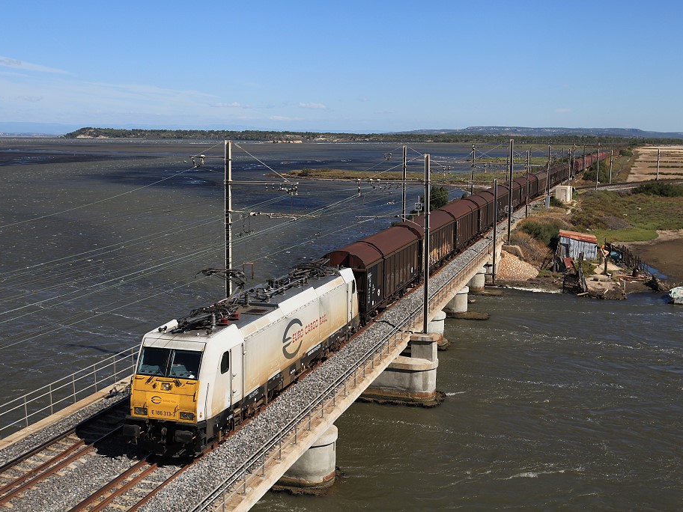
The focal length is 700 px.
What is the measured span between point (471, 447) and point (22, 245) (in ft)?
175

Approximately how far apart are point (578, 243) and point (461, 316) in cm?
2421

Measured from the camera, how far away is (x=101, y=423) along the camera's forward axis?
2399 cm

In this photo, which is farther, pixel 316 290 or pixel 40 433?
pixel 316 290

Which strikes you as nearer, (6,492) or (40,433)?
(6,492)

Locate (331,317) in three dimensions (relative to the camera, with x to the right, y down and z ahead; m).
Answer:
(-0.45, 2.74, 30.86)

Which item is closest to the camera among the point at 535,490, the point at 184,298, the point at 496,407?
the point at 535,490

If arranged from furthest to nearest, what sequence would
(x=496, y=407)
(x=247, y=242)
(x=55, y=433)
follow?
(x=247, y=242) > (x=496, y=407) > (x=55, y=433)

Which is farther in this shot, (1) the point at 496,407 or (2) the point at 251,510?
(1) the point at 496,407

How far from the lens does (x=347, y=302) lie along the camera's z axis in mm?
32906

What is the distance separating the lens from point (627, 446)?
107ft

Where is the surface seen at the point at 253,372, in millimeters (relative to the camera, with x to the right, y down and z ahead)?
(-2994, 3965, 23700)

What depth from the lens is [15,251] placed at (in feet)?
217

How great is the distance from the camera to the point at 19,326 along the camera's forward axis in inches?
1798

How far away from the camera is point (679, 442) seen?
108 ft

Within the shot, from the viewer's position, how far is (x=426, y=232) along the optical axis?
35880mm

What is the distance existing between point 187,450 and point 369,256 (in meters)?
16.5

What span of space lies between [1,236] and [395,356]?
5675 centimetres

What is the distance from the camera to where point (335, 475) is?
29.1 meters

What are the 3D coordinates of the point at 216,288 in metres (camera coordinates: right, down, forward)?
(-10.12, 2.65, 56.52)

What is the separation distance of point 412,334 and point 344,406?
10.3 meters

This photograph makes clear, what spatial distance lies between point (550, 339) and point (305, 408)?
28.6 meters

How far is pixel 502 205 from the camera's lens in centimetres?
7583
